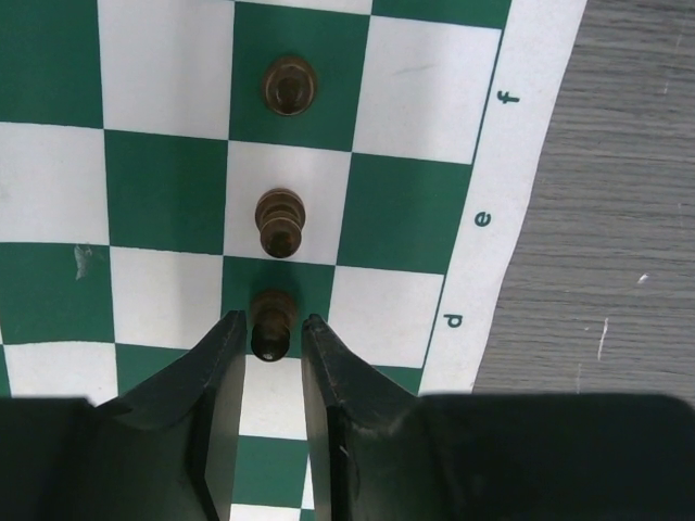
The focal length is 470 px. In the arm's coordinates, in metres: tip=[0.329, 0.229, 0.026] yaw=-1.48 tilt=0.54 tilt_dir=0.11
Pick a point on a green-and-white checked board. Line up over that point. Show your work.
Green-and-white checked board: pixel (60, 147)
Spot straight below the gripper: (270, 323)
Offset right in the image: about -0.062 m
Offset up in the image: about 0.054 m
Image right, in the arm's axes = (cos(yaw), sin(yaw)) = (cos(-1.48), sin(-1.48)) = (0.091, -0.996)
Image up, in the arm's axes = (-sin(yaw), cos(yaw)) = (0.996, 0.091)
Move = offset right * image right + offset up * image up = -0.062 * (0.091, -0.996) + 0.054 * (0.996, 0.091) = (0.048, 0.067) m
Target = tip + move = (0.329, 0.229) + (0.048, 0.067) = (0.377, 0.296) m
Distance to move = sqrt(0.048^2 + 0.067^2) = 0.082 m
Already lined up (within 0.02 m)? 0.082 >= 0.02, so no
